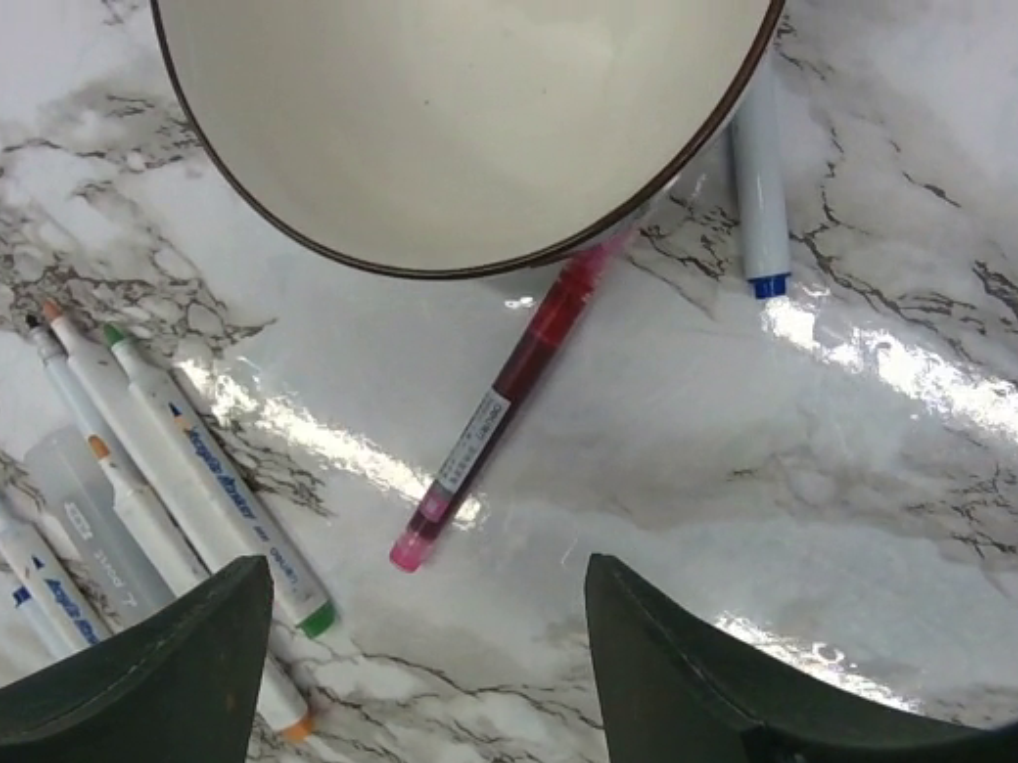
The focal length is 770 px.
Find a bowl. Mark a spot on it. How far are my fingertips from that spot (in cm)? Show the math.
Where the fingertips would meet: pixel (426, 575), depth ~ 14.9 cm
Bowl: pixel (419, 137), depth ~ 18.7 cm
Forward = object depth - fingertip depth = 18.7 - 14.9 = 3.8 cm
Right of the fingertips ~ -0.3 cm
Down from the fingertips ~ -10.1 cm
Total distance = sqrt(forward**2 + right**2 + down**2) = sqrt(3.8**2 + (-0.3)**2 + (-10.1)**2) = 10.8 cm
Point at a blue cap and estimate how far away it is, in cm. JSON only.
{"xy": [768, 288], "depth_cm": 17.5}
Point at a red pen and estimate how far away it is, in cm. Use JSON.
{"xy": [572, 292], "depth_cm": 18.7}
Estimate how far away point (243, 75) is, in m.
0.15
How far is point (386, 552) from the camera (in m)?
0.23
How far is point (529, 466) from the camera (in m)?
0.21
